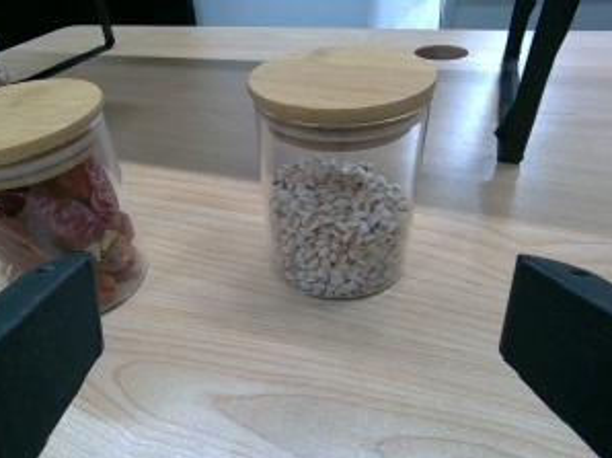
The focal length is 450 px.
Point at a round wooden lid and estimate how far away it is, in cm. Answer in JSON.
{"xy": [341, 85], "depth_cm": 16.1}
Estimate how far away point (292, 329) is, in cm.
19.2
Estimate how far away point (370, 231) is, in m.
0.180
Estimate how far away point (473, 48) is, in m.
0.467
